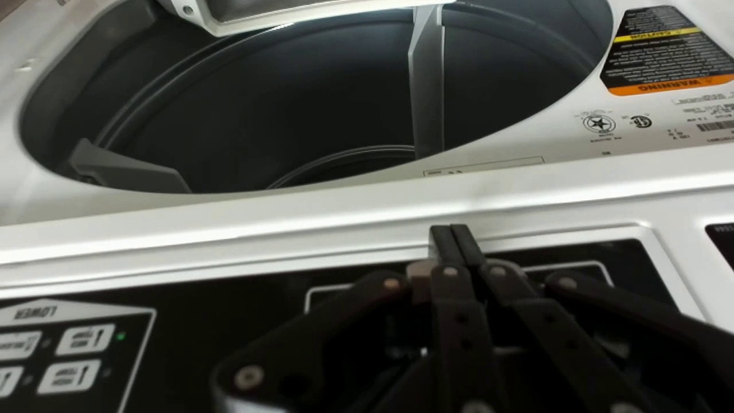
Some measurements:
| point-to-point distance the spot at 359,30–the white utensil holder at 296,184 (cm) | No white utensil holder visible. |
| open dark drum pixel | 275,115 |
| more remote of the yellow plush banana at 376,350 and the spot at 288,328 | Not found. |
